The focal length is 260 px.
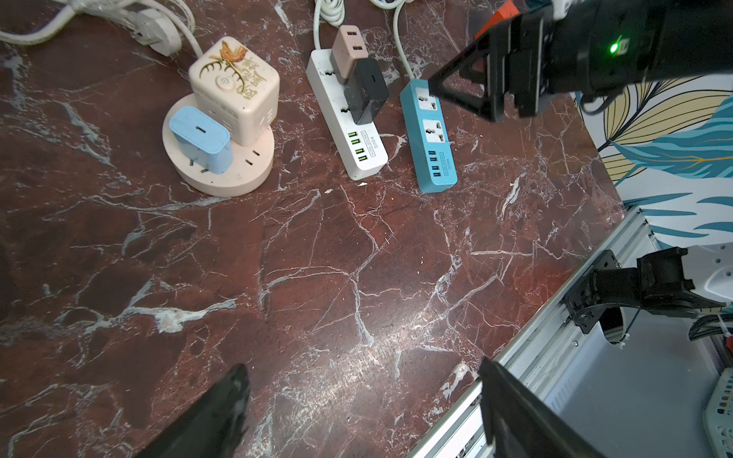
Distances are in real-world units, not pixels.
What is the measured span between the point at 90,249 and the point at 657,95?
989 mm

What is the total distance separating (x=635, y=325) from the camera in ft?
1.734

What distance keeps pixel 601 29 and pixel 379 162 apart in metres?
0.218

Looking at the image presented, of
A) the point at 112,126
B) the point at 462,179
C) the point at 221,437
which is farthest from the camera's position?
the point at 462,179

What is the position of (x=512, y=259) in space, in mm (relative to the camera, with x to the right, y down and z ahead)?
(250, 50, 436)

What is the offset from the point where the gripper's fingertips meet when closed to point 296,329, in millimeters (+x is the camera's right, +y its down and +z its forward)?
(-75, 54, 185)

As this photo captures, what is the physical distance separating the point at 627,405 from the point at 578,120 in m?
0.576

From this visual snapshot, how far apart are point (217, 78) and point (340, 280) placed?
223 millimetres

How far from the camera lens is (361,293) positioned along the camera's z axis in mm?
318

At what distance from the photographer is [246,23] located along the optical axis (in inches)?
13.04

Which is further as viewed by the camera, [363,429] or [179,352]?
[363,429]

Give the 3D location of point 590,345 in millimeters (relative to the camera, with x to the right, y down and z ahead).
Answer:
(405, 199, 462)

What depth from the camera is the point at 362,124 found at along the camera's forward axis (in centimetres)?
33.1

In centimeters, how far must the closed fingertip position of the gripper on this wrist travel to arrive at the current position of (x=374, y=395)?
24.3

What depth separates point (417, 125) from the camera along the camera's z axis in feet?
1.231

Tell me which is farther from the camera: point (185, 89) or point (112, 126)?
point (185, 89)

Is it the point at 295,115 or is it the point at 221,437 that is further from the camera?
the point at 295,115

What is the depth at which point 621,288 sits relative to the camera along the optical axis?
1.457ft

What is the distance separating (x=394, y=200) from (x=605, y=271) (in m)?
0.441

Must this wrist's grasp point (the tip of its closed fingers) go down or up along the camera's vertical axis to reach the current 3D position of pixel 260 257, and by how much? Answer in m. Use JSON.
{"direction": "up", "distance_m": 0.021}

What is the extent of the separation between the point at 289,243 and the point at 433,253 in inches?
8.00

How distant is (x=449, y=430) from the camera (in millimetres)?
326

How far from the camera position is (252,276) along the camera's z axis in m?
0.274

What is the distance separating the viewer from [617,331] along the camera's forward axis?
0.491m

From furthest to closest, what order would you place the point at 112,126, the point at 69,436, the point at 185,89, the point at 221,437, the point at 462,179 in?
the point at 462,179 > the point at 185,89 > the point at 112,126 > the point at 69,436 > the point at 221,437

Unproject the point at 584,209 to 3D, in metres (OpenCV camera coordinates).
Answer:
(0.475, -0.039, 0.556)

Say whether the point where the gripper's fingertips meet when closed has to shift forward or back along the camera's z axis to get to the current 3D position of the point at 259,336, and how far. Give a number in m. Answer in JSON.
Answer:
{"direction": "forward", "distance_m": 0.169}
